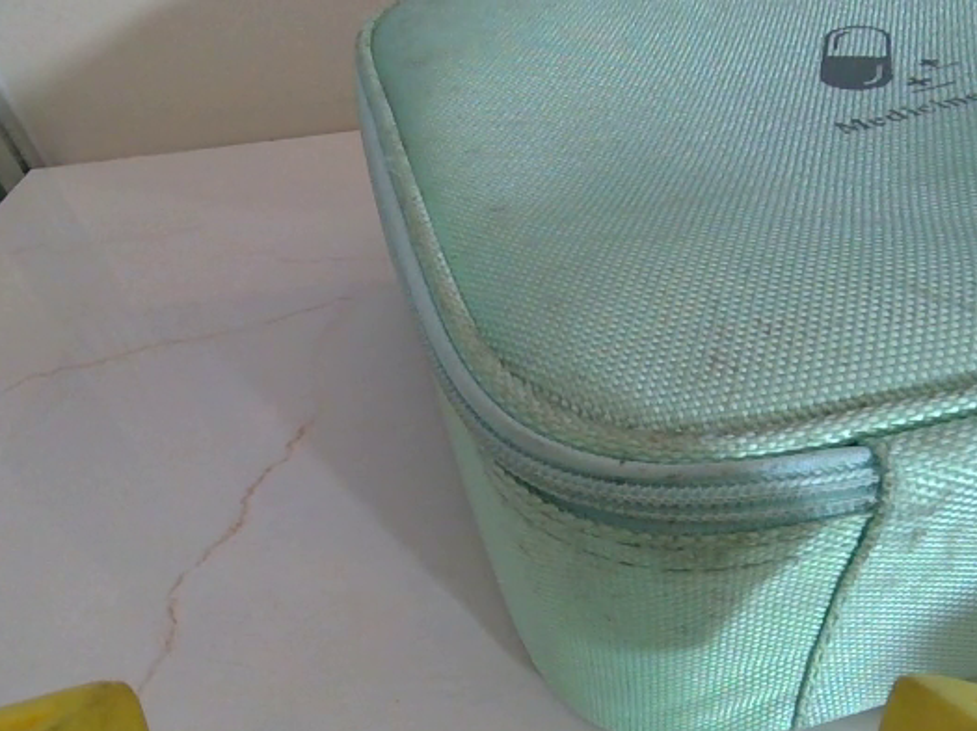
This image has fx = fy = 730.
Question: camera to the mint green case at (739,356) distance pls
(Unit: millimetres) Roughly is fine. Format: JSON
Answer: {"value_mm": 107}

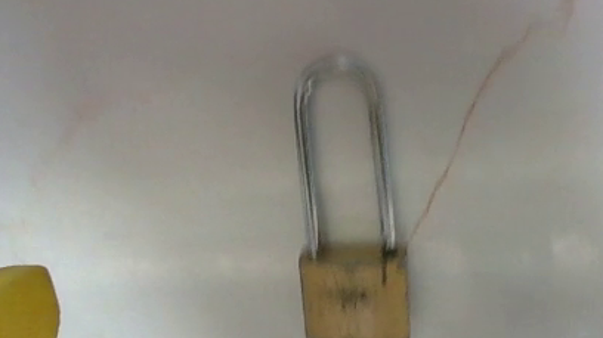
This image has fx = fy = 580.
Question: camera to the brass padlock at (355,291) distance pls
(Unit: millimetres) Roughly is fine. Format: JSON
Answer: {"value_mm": 162}

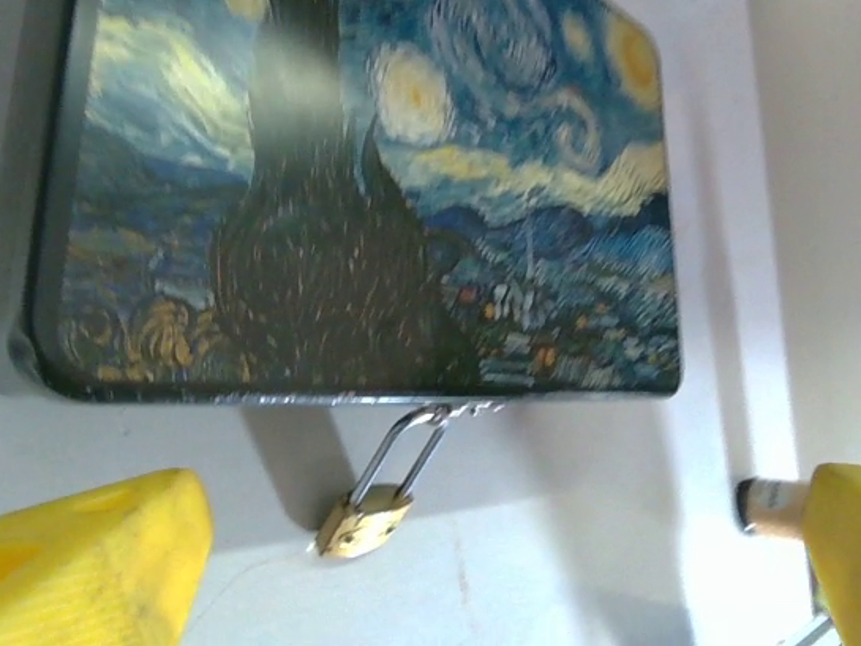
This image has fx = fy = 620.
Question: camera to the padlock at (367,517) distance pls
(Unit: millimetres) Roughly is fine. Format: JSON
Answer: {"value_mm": 222}

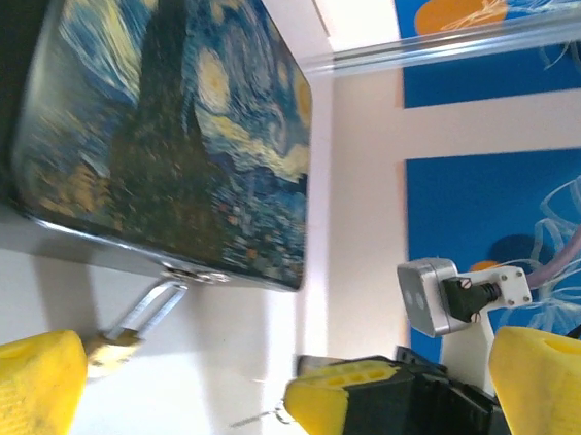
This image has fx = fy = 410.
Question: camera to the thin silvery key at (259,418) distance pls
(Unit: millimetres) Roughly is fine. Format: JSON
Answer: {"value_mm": 424}

